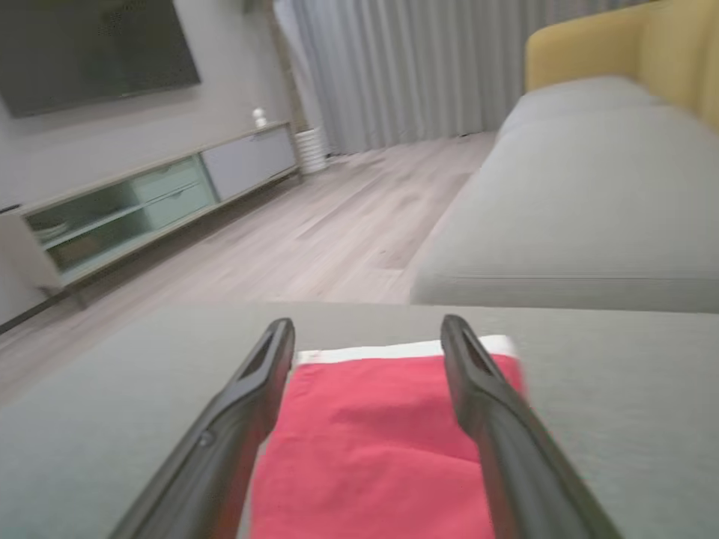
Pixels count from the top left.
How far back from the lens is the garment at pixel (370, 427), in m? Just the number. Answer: 0.215
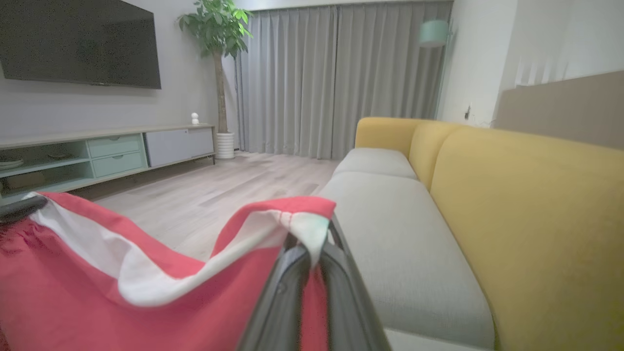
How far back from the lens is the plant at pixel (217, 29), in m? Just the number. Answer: 2.817
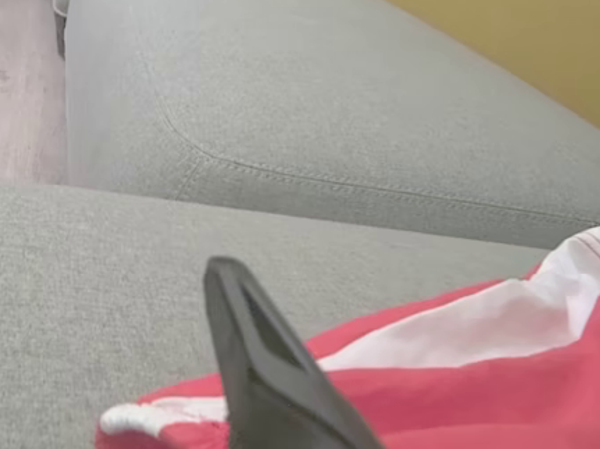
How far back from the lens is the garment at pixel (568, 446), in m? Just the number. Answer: 0.214
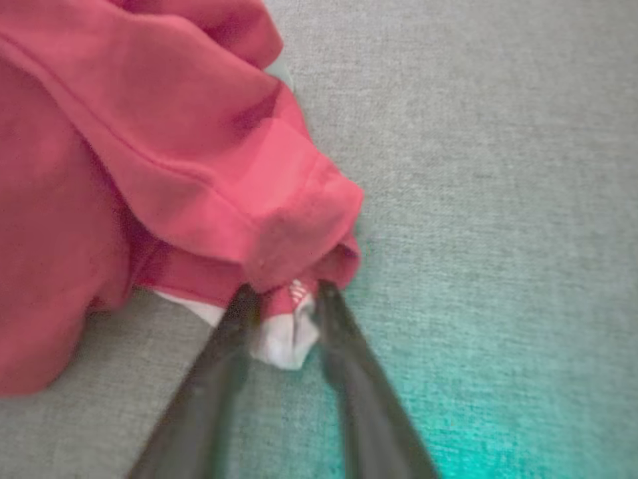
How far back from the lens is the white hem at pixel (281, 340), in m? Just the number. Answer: 0.084
